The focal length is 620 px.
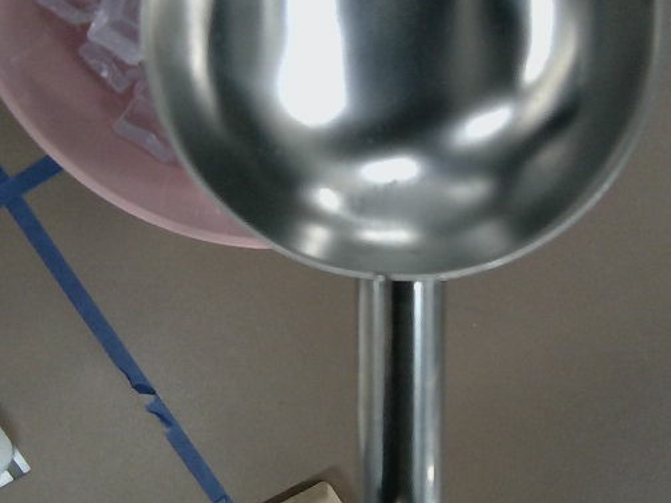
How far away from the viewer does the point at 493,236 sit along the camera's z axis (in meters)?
0.125

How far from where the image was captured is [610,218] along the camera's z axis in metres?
0.300

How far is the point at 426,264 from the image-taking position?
118 mm

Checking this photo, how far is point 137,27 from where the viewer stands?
0.220 meters

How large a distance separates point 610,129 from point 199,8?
91 millimetres

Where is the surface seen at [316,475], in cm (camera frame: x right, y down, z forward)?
(-1.0, 12.2, 34.0)

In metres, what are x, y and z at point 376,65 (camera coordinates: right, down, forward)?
(0.009, -0.040, 0.132)

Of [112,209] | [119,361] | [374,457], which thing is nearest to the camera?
[374,457]

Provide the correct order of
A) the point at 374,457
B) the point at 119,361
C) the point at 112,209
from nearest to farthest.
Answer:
the point at 374,457 < the point at 112,209 < the point at 119,361

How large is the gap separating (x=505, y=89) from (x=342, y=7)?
4.0 cm

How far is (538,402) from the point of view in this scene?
327 mm

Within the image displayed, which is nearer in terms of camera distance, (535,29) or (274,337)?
(535,29)

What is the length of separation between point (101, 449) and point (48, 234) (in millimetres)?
120

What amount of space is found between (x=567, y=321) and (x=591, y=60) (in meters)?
0.210

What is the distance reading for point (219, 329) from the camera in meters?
0.318

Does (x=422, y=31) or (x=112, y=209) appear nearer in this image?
(x=422, y=31)

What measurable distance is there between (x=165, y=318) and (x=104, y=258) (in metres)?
0.043

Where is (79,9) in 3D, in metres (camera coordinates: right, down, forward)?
(-0.094, -0.089, 0.224)

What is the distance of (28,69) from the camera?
8.07 inches

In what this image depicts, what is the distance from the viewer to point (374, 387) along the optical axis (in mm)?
114

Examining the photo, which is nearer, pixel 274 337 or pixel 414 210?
pixel 414 210

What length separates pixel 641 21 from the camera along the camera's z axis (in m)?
0.127

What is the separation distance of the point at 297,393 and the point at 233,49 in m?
0.229
